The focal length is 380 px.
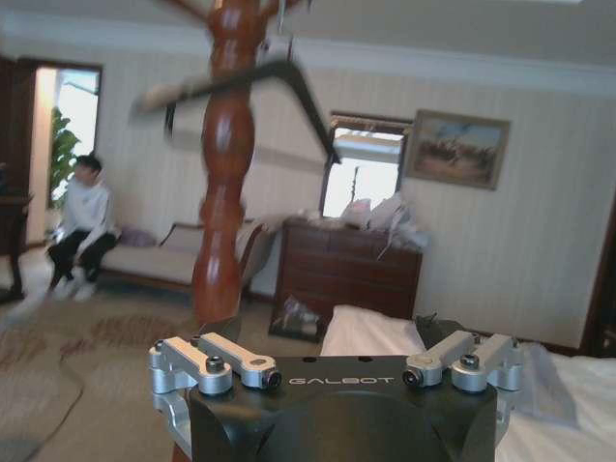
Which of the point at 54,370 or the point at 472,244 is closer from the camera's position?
the point at 54,370

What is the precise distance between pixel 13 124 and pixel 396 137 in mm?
3801

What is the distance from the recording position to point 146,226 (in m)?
3.861

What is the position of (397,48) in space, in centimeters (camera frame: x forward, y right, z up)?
(340.3, 80.5, 162.3)

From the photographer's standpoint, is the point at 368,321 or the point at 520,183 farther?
the point at 520,183

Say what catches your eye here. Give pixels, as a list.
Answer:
- clothes hanger [241,80]

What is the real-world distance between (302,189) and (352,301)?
116.1 centimetres

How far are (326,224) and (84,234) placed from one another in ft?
6.723

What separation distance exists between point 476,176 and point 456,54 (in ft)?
3.532

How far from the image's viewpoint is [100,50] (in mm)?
3823

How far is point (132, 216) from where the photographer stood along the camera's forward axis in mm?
3878

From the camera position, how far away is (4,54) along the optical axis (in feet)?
12.708

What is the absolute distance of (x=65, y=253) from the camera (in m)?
3.104

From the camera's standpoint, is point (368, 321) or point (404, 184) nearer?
point (368, 321)

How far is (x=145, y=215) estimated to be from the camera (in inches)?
151.85

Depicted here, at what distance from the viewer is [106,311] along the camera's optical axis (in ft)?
9.519

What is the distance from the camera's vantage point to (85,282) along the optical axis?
10.717 ft

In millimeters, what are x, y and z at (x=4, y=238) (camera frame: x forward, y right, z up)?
(2876, -2288, -54)
